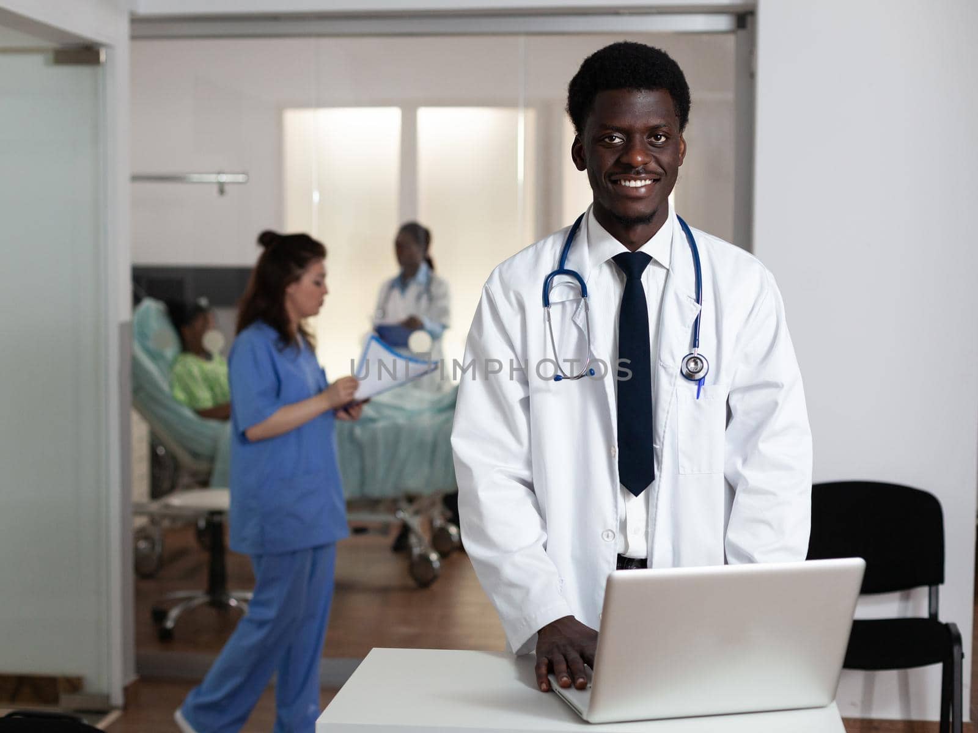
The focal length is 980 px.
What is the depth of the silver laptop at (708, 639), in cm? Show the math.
Edge pixels: (552, 682), (841, 666)
True size ≈ 31.6 cm
Size in pixels = sqrt((841 - 552)^2 + (682 - 666)^2) = 289 px
Depth = focal length * true size / size in pixels = 980 * 31.6 / 289 = 107.2 cm
